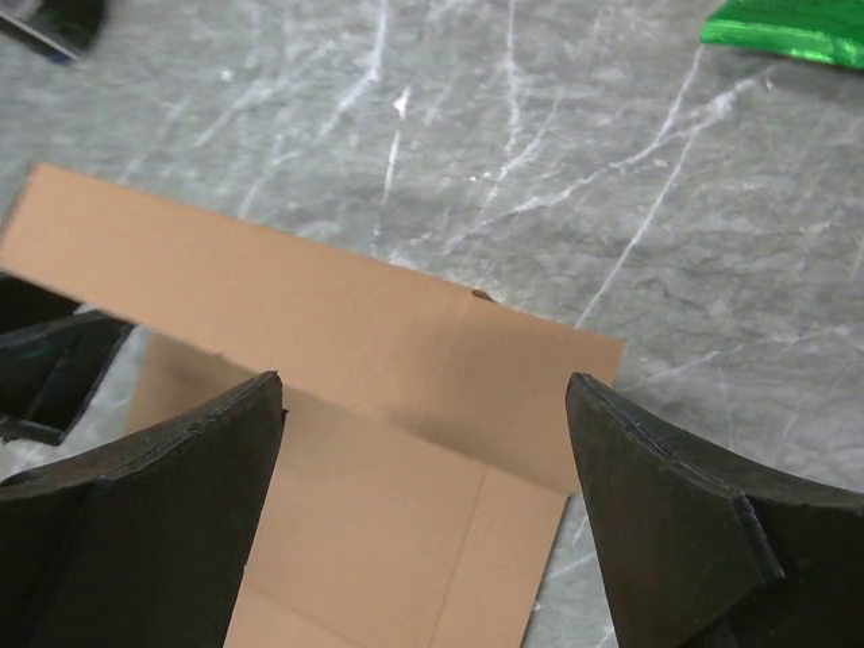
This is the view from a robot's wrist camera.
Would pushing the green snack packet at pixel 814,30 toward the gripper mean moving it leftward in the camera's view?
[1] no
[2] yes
2

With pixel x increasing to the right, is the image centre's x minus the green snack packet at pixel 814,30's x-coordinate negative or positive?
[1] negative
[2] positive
1

